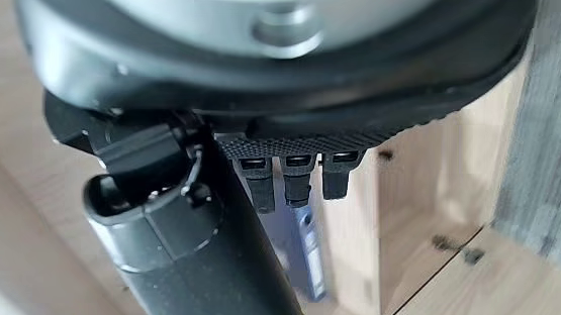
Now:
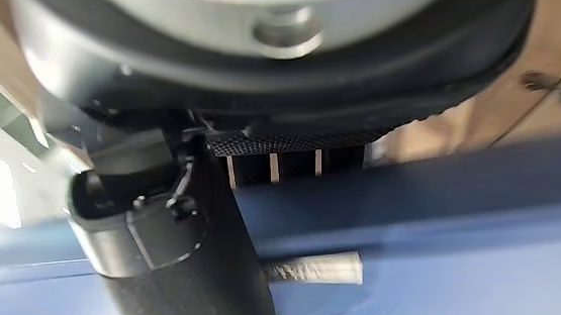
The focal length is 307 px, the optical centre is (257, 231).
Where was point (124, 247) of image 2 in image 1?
moved
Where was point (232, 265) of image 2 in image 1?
on the gripper
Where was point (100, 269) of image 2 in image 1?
on the gripper
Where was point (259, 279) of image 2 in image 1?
on the gripper
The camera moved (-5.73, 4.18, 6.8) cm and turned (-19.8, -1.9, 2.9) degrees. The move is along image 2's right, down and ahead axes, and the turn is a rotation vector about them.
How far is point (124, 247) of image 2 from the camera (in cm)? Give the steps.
Match in image 1: it moved, so can't triangulate
Estimated depth ≈ 6.2 cm
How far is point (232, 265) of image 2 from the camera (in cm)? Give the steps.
Match in image 1: it moves with the camera, so can't triangulate
Estimated depth ≈ 7.3 cm
